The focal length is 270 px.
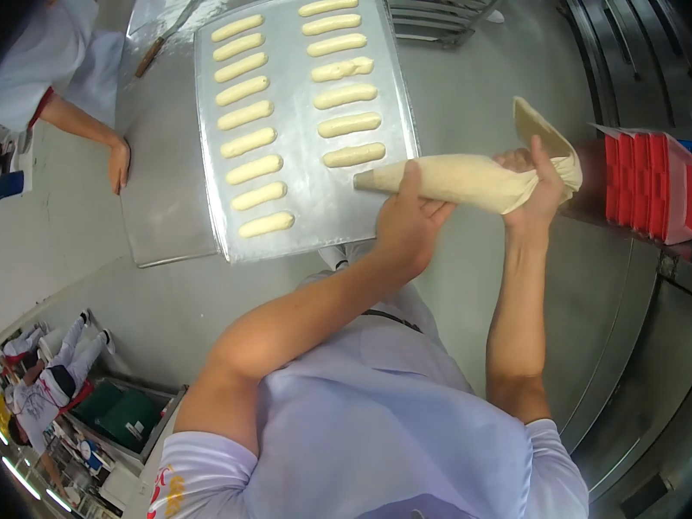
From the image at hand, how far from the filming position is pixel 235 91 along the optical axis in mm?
324

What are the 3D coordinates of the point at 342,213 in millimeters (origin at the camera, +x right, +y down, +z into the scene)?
(-5, -67, 387)

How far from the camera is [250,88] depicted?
32.4 centimetres

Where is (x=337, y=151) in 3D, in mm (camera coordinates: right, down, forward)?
(-12, -153, 357)

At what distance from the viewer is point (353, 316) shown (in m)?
0.313

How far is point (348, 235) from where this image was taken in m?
0.394

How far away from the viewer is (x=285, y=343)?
289 millimetres

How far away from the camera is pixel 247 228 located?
1.287 feet

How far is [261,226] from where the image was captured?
0.389m

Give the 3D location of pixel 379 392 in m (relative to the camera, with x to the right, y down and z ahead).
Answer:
(0.033, 0.135, 0.244)

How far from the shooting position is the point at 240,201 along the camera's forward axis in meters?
0.371

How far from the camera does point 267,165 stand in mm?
357
